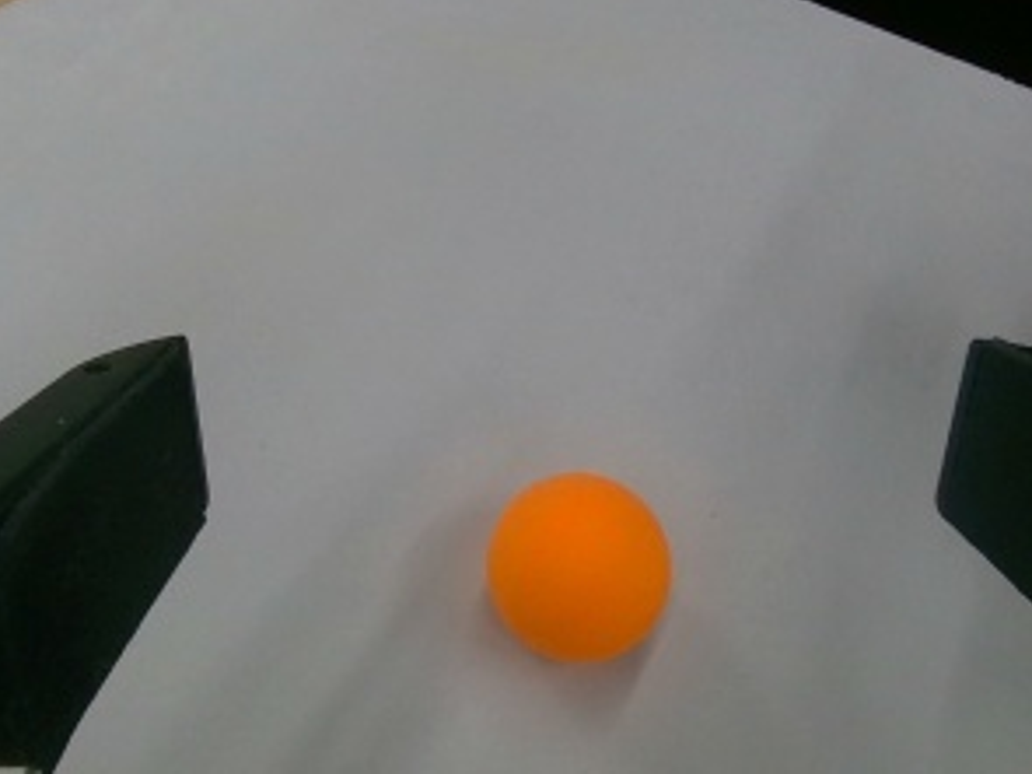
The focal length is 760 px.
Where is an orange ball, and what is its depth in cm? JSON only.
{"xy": [578, 551], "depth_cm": 15.3}
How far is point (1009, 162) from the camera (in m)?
0.30
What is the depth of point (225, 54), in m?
0.28
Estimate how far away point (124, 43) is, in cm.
28.1
